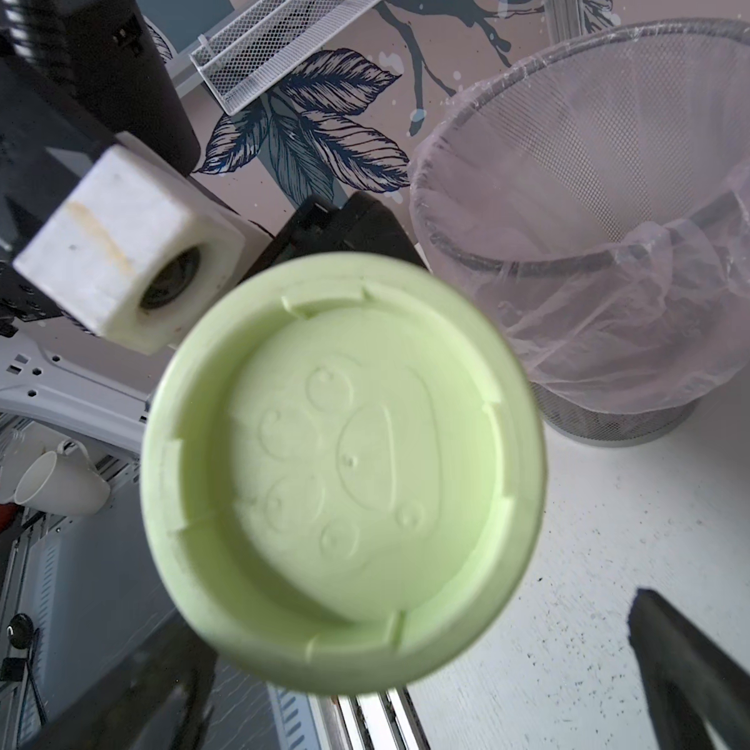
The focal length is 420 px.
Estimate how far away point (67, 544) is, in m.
0.714
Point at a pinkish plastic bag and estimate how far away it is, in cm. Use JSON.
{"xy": [585, 160], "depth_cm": 39.3}
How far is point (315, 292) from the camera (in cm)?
8.2
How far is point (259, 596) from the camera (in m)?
0.083
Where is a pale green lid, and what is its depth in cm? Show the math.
Location: (344, 457)
Edges: (141, 473), (544, 473)
Apparent span = 544 - 141 = 403 px
Real span ≈ 7.7 cm
Distance = focal length * real span / apparent span = 420 * 7.7 / 403 = 8.0 cm
